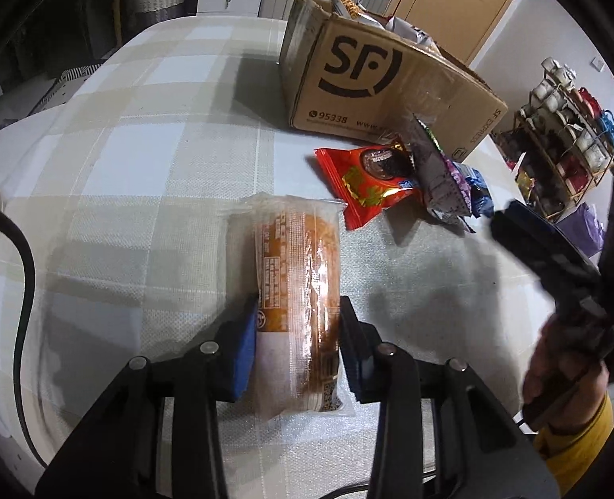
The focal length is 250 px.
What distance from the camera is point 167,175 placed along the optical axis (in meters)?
0.163

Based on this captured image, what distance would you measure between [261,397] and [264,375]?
0.046ft

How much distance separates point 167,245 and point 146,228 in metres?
0.023

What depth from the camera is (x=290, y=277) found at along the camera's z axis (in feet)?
0.378

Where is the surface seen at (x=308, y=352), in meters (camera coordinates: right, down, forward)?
(0.001, 0.048, 0.107)

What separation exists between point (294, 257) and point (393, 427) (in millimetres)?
87

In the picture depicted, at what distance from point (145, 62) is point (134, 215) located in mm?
297

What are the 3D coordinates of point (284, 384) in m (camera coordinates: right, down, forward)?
(-0.010, 0.062, 0.100)

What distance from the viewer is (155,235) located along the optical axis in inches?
5.66

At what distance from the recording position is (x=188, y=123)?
189mm

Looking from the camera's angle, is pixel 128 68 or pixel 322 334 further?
pixel 128 68

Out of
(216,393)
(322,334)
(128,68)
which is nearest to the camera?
(216,393)

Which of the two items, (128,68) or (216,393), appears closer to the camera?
(216,393)

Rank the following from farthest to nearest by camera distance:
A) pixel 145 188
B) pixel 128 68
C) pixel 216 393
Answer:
pixel 128 68
pixel 145 188
pixel 216 393

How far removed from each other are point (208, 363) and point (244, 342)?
1.9cm

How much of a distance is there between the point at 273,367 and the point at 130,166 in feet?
0.627

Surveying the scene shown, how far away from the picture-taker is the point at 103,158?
0.153 metres

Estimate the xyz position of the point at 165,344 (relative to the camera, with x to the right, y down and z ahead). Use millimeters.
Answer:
(-84, 58, 121)

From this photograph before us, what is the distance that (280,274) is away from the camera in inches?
4.54

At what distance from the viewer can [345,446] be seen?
0.386ft

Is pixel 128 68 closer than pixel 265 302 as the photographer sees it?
No

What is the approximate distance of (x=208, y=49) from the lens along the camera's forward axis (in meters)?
0.260

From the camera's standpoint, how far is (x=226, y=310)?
0.456ft
